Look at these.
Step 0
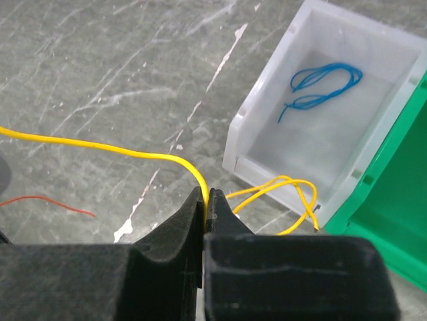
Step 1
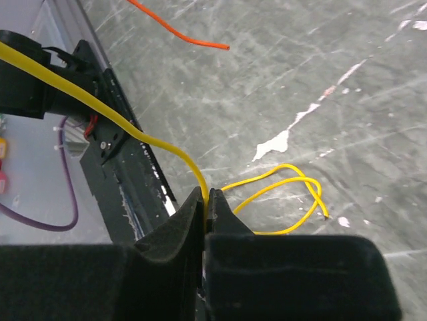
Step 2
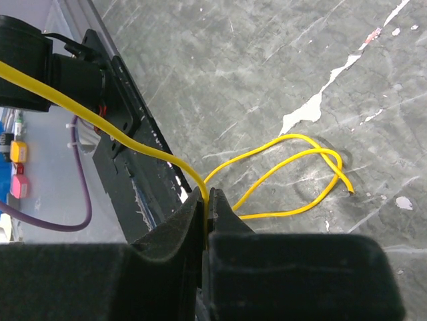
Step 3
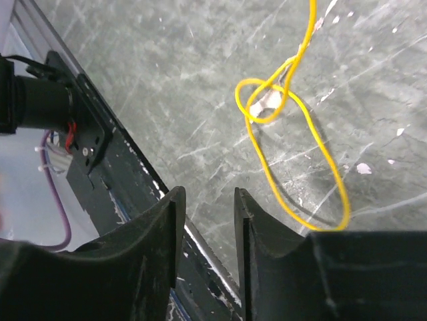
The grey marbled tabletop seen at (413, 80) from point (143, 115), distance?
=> 23.9 cm
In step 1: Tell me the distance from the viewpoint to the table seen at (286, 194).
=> 23.8 cm
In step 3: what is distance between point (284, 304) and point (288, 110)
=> 16.8 cm
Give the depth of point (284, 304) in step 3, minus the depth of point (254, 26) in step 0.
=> -30.5 cm
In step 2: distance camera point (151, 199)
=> 31.6 cm
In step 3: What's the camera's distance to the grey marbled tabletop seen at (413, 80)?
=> 15.8 cm
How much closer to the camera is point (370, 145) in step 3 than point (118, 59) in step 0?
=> 24.1 cm
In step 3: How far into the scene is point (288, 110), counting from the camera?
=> 20.5 cm
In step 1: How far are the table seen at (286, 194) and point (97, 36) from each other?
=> 37.7 cm
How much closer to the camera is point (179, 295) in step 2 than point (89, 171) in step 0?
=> 34.7 cm
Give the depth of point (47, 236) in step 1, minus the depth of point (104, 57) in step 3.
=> 14.3 cm
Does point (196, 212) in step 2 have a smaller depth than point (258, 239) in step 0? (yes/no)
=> no
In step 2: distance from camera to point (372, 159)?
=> 16.8 cm
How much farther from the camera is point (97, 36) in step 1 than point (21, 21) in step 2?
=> 14.4 cm
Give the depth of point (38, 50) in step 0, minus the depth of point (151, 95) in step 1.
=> 10.7 cm
